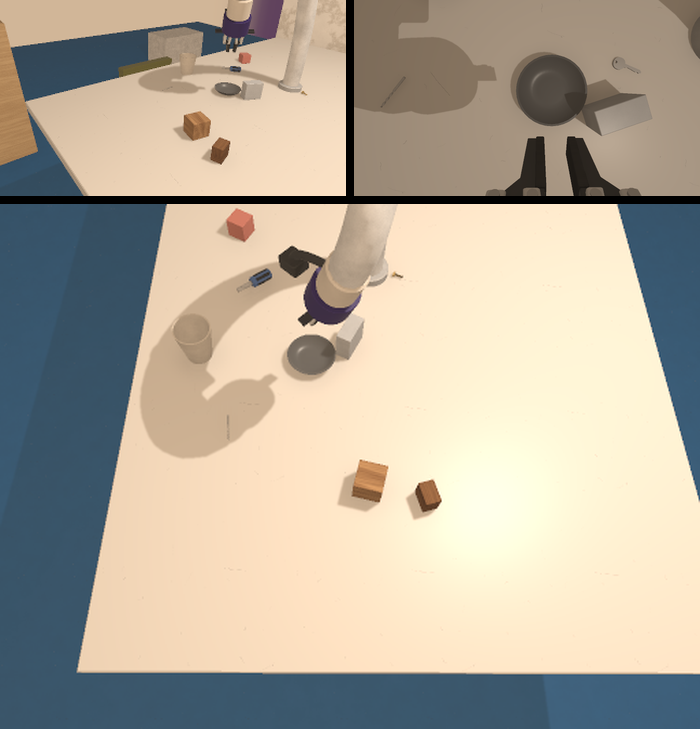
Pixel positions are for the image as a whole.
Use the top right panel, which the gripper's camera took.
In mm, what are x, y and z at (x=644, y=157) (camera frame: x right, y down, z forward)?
(194, 99, 283)

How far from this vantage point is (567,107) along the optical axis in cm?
27.5

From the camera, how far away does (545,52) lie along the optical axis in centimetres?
27.9

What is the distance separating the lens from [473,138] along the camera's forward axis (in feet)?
0.951

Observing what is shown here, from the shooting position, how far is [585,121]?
0.277m

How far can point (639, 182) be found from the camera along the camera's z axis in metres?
0.286

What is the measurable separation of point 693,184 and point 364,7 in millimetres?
582

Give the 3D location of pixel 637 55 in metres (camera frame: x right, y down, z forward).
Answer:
(0.175, -0.067, 0.275)

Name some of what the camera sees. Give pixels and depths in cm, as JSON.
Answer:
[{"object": "bowl", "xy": [551, 90], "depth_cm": 27.8}, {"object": "key", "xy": [622, 65], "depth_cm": 27.3}, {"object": "box", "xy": [616, 112], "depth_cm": 21.6}]

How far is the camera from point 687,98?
276 millimetres

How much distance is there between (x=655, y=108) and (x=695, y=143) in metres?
0.092

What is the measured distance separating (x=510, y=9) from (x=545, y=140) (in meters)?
0.207

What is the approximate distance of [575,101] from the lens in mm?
272

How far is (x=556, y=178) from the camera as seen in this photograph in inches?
11.39

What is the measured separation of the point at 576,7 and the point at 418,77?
0.259m
